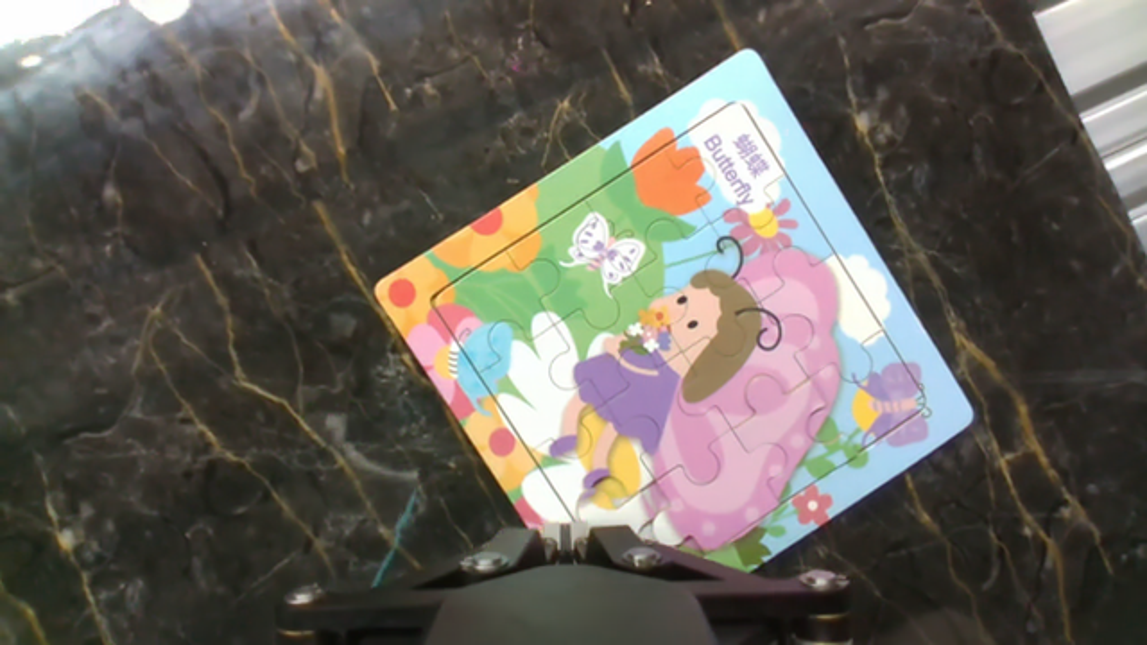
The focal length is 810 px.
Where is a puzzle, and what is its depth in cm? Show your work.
Location: (674, 352)
Edges: (492, 472), (865, 234)
Size in the image = sqrt((865 - 492)^2 + (472 - 234)^2) = 442 px
Real size ≈ 14.7 cm
Distance from the camera = focal length * real size / size in the image = 810 * 14.7 / 442 = 26.9 cm
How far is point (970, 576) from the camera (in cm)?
28.3
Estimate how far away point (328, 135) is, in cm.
25.9
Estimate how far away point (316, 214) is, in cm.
26.0
